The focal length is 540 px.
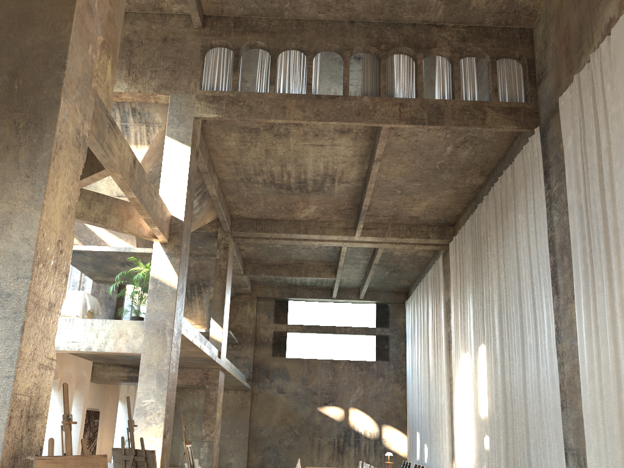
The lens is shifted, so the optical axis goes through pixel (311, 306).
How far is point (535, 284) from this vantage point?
11.8 meters

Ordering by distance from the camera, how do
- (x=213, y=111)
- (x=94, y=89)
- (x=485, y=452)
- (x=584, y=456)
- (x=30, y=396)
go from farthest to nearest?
(x=485, y=452)
(x=213, y=111)
(x=584, y=456)
(x=94, y=89)
(x=30, y=396)

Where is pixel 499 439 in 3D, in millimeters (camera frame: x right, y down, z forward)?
(4812, 3410, 13707)

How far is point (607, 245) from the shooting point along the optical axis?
9.06 metres

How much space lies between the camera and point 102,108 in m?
7.76

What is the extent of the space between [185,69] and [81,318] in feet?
20.7

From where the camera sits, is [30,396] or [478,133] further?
[478,133]

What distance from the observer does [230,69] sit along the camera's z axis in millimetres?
12988

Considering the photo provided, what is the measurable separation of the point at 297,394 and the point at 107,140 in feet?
68.4

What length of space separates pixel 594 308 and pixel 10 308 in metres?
8.92

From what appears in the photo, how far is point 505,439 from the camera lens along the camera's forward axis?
13231 millimetres

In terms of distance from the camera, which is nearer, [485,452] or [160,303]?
[160,303]

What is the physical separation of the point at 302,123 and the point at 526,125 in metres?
5.17

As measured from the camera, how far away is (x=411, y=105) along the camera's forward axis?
12463 mm

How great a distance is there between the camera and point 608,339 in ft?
28.9

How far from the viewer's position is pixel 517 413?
41.4 feet

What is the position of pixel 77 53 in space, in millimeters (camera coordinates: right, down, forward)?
(-2170, -2338, 4948)

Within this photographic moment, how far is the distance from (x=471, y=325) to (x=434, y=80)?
850cm

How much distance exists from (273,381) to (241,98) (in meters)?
17.5

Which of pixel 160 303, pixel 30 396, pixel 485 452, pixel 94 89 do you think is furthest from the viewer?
pixel 485 452

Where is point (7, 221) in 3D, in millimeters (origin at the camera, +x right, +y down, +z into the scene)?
(-2511, -699, 4408)

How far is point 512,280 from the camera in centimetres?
1317

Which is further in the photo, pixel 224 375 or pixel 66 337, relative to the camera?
pixel 224 375
